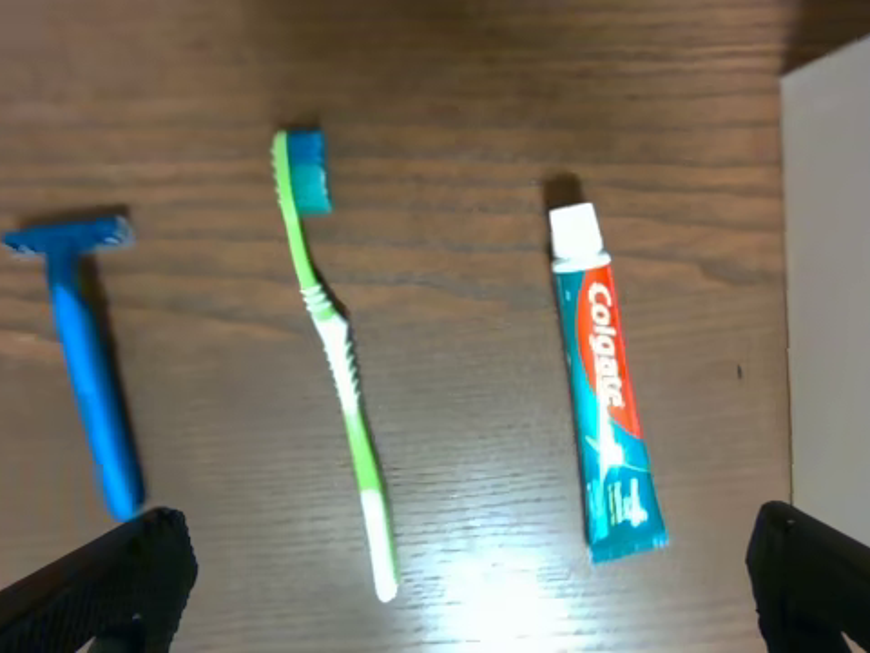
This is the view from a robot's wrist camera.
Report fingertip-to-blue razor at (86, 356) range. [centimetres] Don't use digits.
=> eighteen centimetres
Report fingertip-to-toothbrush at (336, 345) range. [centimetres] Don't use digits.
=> fourteen centimetres
